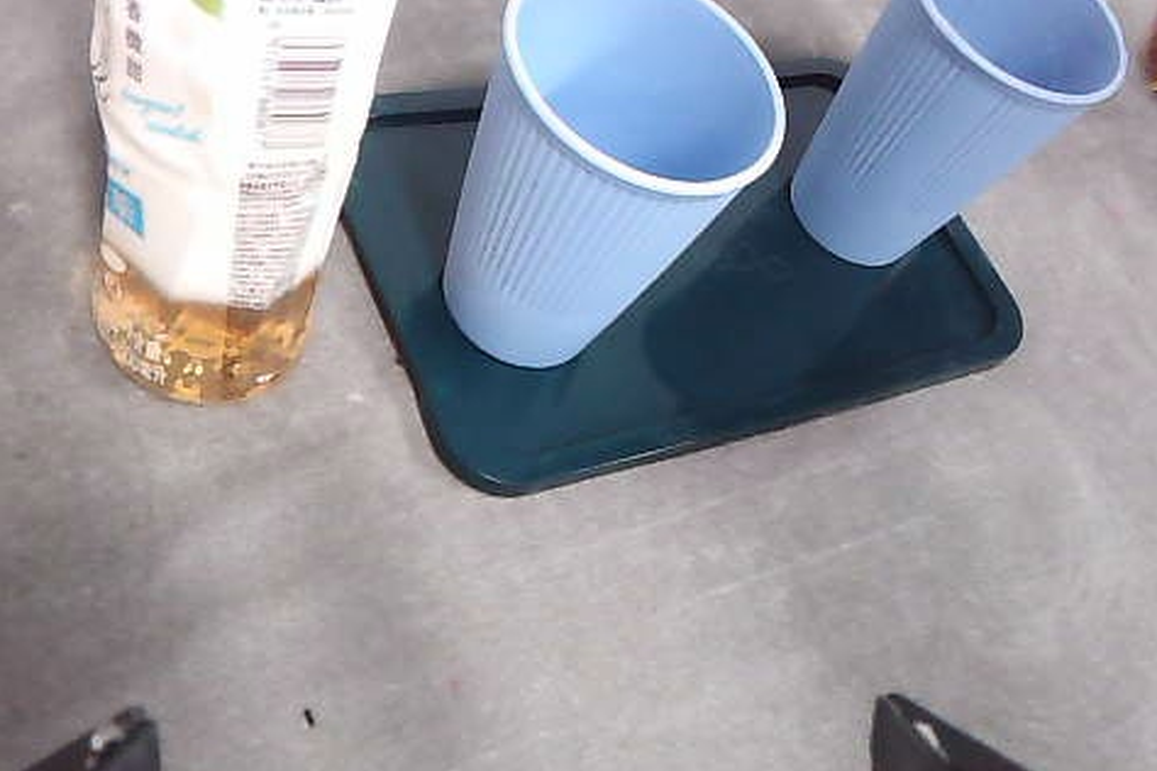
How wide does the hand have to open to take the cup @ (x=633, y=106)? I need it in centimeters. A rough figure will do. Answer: 7cm
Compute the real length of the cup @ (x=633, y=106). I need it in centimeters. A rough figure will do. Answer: 12cm
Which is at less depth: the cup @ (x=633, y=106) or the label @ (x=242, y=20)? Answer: The label
